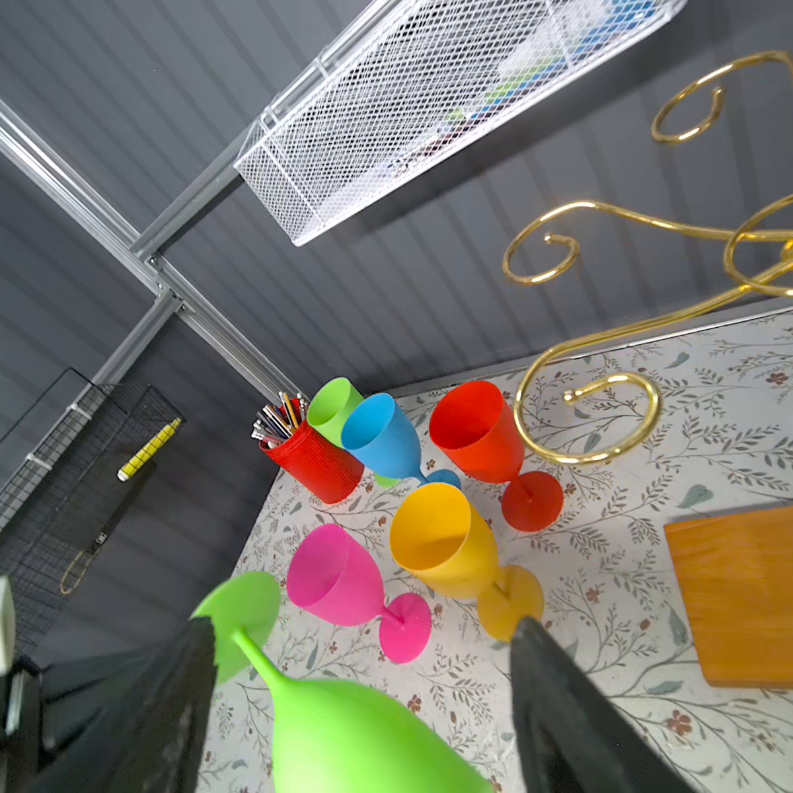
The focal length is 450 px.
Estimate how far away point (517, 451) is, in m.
0.448
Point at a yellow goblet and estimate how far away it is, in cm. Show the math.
Location: (461, 571)
Endpoints: (435, 591), (494, 539)
Size in the image = sqrt((494 - 435)**2 + (591 - 539)**2) = 79 px
Actual size ~ 6.7 cm
Distance from the camera = focal length * actual size / size in the image = 450 * 6.7 / 79 = 38.2 cm
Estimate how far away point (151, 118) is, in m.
0.622
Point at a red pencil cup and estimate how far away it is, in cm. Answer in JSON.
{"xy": [320, 466], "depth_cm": 71.6}
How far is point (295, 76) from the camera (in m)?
0.513
